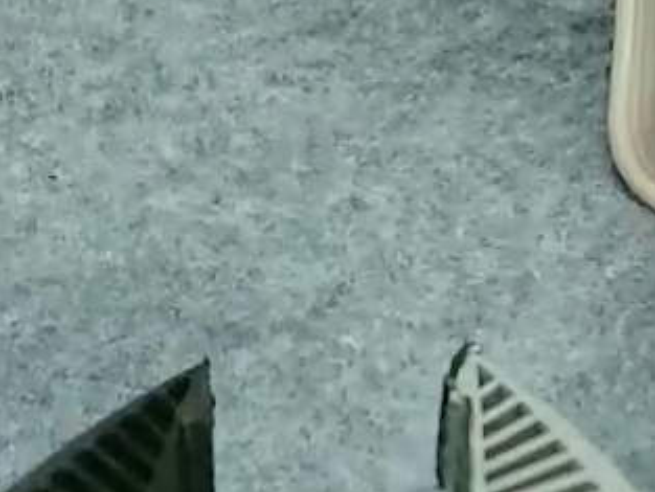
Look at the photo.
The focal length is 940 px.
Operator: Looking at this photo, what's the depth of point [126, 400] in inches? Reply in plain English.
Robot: That's 7.2 inches.
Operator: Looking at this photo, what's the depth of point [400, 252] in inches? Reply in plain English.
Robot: That's 7.2 inches.
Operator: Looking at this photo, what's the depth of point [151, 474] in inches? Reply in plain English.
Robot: That's 4.3 inches.
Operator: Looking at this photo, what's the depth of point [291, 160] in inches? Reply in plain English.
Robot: That's 7.4 inches.
